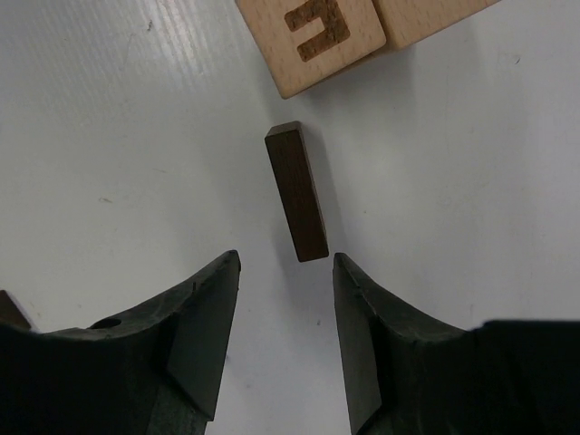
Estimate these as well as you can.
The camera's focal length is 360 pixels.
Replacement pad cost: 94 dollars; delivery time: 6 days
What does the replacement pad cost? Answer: The replacement pad costs 94 dollars.
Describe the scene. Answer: A dark, narrow rectangular block lies on a pale surface between two black gripper fingers. Light brown blocks sit at the top, one with a dark angular mark on its face. Part of another dark object shows at the left edge.
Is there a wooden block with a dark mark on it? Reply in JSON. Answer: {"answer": "yes"}
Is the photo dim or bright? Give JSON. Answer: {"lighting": "dim"}
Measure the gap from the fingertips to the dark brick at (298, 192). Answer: Approx. 29 mm.
